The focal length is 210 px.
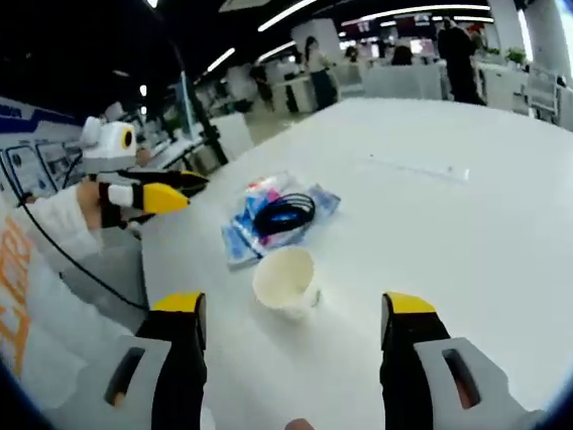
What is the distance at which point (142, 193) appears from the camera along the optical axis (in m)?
0.178

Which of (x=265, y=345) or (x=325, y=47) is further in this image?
(x=325, y=47)

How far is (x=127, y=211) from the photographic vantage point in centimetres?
24.8

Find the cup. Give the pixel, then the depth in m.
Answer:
(284, 280), 0.224 m

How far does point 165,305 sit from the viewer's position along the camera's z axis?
8.5 cm

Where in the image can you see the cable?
(284, 213)

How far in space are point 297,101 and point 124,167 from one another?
446.7 centimetres

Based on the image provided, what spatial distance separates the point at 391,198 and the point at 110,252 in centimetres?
63.3

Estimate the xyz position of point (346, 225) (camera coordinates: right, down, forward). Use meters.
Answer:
(0.097, 0.018, 0.337)

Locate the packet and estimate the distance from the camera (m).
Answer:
(246, 237), 0.373 m

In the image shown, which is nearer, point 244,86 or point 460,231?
point 460,231

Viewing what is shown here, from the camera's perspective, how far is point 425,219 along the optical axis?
0.923 feet

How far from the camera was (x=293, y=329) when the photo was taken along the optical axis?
0.234 metres

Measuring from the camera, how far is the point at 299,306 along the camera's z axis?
0.623 feet

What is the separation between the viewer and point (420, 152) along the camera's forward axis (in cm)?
41.6

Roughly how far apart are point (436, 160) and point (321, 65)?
3366 mm

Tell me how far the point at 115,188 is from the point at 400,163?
50.5 centimetres

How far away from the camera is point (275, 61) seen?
12.941 ft

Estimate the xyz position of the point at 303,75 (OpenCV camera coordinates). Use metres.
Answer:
(0.335, -2.812, 3.655)

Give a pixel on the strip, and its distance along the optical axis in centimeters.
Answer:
[424, 169], 36.9 centimeters

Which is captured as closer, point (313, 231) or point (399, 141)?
point (313, 231)
